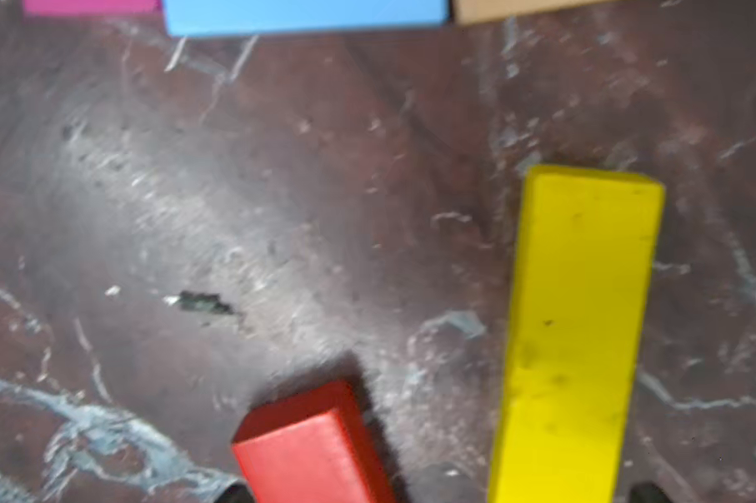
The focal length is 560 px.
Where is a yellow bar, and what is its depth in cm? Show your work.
Pixel: (588, 223)
Edges: (508, 347), (635, 364)
Apparent span = √((635 − 508)² + (364 − 347)²) = 128 px
Actual span ≈ 3.2 cm
Distance = focal length × actual span ÷ apparent span = 560 × 3.2 ÷ 128 = 14.0 cm
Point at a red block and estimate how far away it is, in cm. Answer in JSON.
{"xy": [304, 452], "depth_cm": 14.2}
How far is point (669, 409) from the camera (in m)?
0.156
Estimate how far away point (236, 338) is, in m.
0.152
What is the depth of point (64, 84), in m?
0.138
